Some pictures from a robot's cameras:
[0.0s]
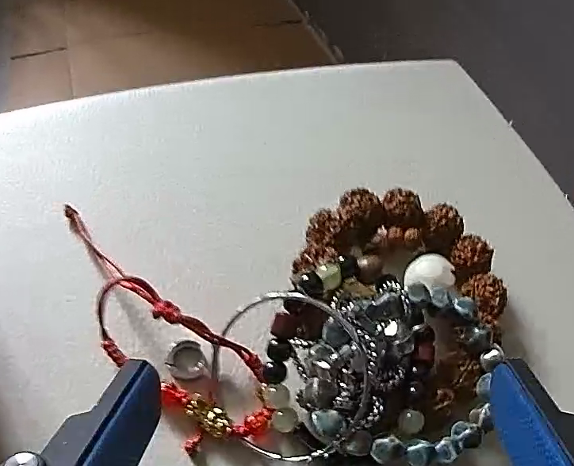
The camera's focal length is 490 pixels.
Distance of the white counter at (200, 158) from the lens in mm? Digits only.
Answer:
202
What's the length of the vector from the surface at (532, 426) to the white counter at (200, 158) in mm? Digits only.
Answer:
163
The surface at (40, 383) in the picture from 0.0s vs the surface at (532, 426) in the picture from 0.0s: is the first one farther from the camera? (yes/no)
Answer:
yes
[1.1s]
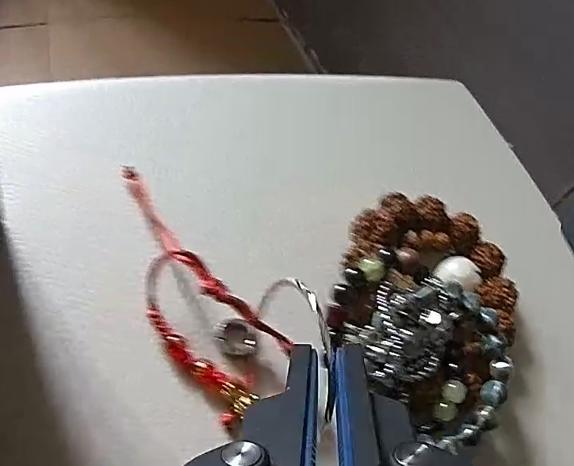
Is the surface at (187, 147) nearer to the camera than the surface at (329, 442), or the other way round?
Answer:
surface at (329, 442)
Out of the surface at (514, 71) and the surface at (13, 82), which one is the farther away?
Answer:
surface at (13, 82)
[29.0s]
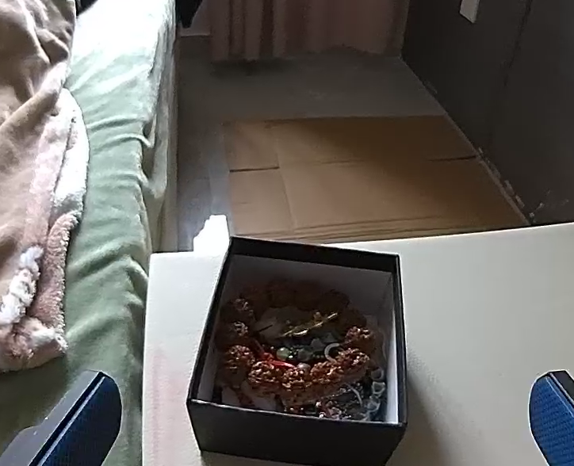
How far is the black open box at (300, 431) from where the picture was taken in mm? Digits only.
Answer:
219
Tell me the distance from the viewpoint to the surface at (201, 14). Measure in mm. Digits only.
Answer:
1523
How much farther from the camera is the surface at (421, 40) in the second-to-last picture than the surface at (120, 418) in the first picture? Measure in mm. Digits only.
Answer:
682
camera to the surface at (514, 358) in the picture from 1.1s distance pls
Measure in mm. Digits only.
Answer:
196
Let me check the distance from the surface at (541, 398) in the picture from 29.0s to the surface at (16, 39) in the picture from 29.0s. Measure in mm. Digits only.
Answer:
595
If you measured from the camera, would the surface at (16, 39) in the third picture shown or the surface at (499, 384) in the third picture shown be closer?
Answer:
surface at (499, 384) in the third picture shown
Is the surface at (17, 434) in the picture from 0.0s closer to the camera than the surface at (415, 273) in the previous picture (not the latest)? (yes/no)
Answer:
yes
